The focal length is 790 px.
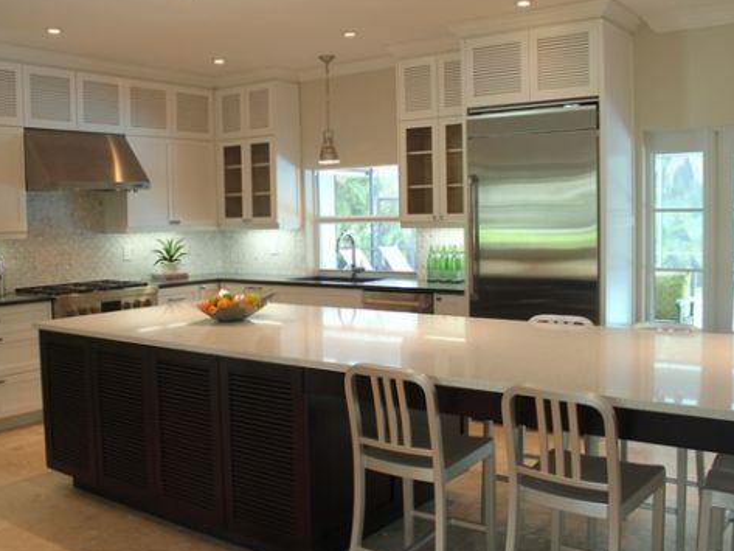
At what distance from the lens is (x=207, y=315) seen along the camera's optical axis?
4249 millimetres

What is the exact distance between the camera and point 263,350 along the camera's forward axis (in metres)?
3.29

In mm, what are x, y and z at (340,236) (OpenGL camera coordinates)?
(-242, 356, -7279)

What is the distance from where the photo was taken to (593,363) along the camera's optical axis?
2.88 meters

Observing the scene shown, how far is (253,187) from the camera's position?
718 centimetres

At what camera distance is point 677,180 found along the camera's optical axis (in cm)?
554

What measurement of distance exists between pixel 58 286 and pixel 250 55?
237 cm

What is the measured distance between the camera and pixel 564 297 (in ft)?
17.2

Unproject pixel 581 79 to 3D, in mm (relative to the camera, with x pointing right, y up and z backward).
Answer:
(1367, 1248, -5080)

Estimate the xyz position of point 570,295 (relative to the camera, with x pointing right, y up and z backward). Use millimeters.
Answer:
(1336, -133, -5234)

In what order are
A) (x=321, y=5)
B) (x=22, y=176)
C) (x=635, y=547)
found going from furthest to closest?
(x=22, y=176), (x=321, y=5), (x=635, y=547)

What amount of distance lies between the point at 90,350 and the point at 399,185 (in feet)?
9.93

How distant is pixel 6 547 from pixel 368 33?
3974 mm

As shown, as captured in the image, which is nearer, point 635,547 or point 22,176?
point 635,547

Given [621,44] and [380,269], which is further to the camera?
[380,269]

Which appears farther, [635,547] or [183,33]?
[183,33]

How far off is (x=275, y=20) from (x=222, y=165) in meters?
2.36

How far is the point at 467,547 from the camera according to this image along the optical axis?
3508mm

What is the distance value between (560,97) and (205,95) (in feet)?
11.4

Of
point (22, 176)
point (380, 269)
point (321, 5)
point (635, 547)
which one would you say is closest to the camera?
point (635, 547)

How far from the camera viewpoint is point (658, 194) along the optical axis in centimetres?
560

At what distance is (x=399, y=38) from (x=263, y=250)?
2.61 meters

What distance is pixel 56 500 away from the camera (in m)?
4.16
